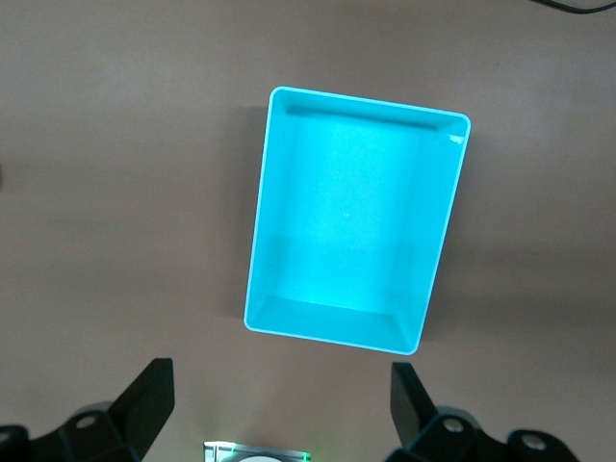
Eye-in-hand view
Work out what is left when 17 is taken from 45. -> 28
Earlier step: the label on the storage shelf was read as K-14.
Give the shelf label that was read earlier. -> The shelf label was read as K-14.
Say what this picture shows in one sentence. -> An empty bright blue bin sits on a plain greyish-brown surface, with black gripper fingers at the bottom of the view.
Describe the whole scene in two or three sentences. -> A rectangular, bright blue bin with nothing inside rests slightly tilted on a smooth greyish-brown surface. Two black gripper fingers reach in from the bottom corners, with part of a clear-edged object showing a green glint between them. A bit of black cable is visible at the top right.
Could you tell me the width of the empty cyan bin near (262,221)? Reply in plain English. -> It measures about 243 mm.
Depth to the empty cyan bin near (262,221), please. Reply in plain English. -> Somewhere near 502 mm.
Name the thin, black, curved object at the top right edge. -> A piece of cable
